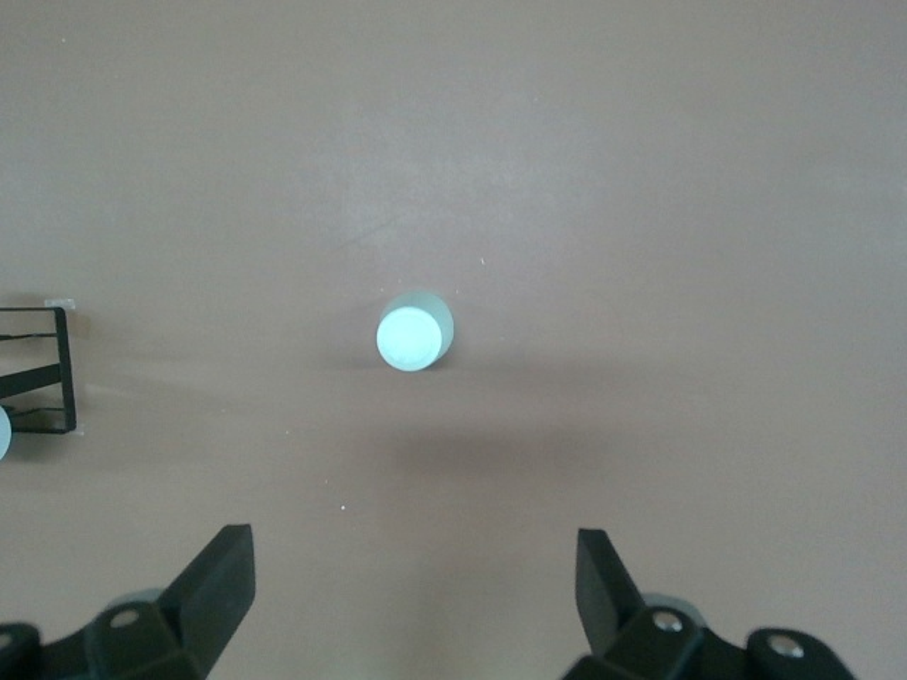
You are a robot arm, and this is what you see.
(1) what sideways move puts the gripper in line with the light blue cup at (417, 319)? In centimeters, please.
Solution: left by 2.0
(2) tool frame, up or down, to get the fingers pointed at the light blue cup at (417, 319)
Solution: up
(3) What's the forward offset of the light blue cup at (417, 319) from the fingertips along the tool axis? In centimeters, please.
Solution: 31.6
